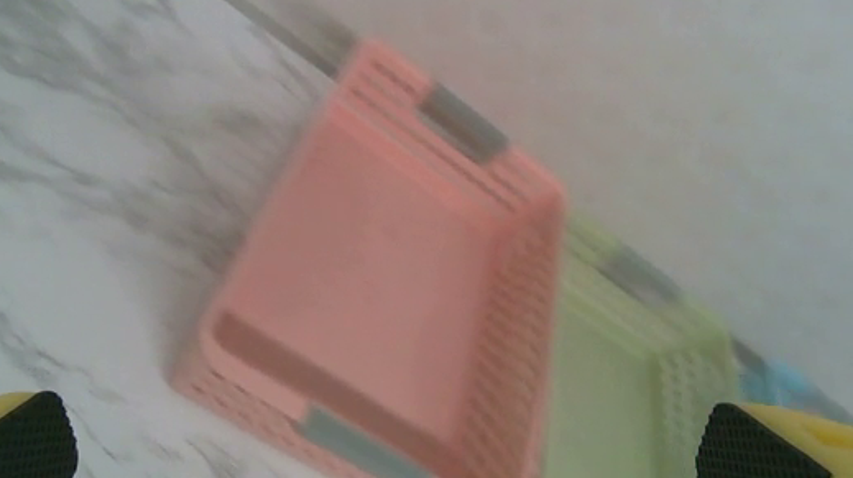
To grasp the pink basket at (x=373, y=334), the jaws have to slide left.
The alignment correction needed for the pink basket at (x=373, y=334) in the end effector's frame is 0.4 inches to the left and 8.3 inches down.
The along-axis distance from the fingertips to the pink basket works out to 11.5 inches.
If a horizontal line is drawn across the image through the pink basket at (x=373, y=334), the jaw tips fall below it.
